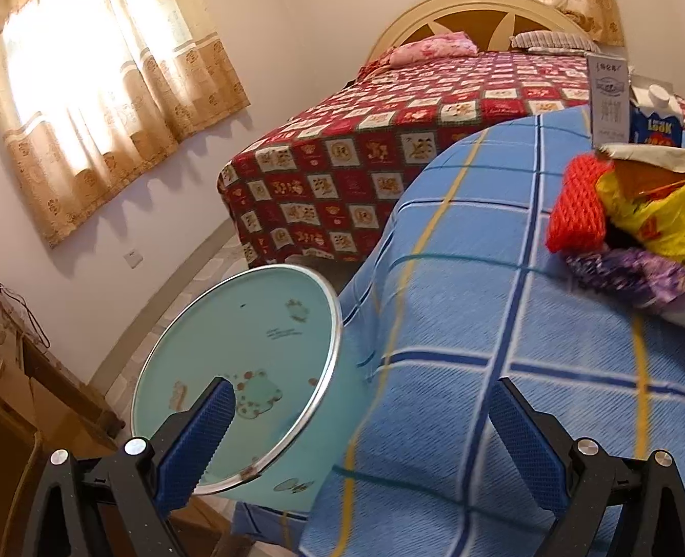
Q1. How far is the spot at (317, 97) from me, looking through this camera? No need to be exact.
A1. 2.6 meters

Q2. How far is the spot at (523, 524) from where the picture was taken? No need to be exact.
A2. 0.1 meters

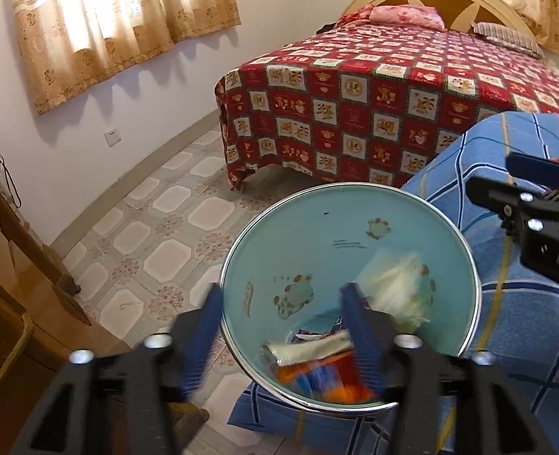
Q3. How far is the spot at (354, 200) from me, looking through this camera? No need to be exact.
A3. 0.3 meters

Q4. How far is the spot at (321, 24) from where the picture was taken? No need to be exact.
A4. 2.2 meters

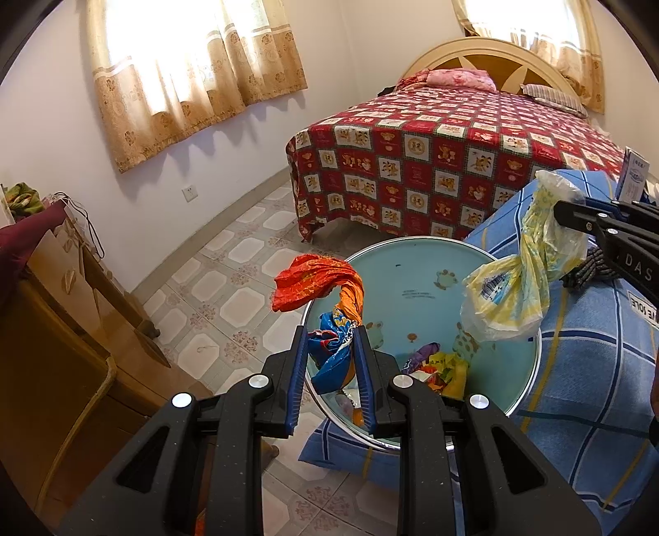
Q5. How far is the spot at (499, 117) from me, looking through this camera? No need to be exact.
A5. 0.7 meters

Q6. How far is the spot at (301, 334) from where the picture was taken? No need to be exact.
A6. 0.1 meters

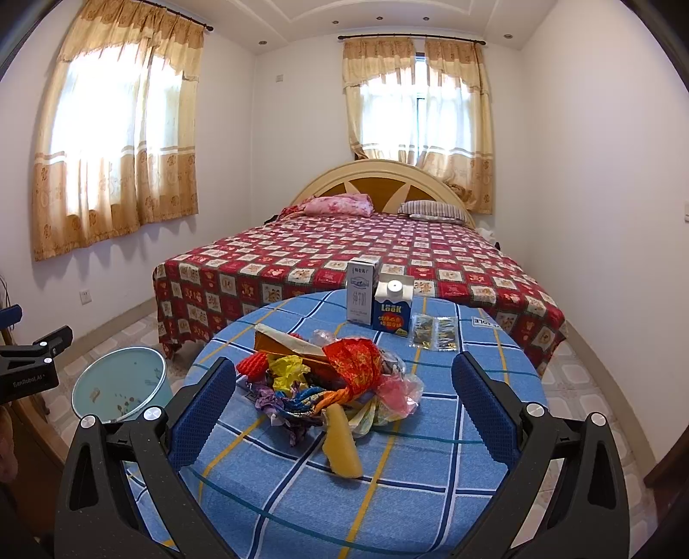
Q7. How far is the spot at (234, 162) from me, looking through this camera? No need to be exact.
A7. 2.5 meters

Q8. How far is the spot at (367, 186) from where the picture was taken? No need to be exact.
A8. 2.6 meters

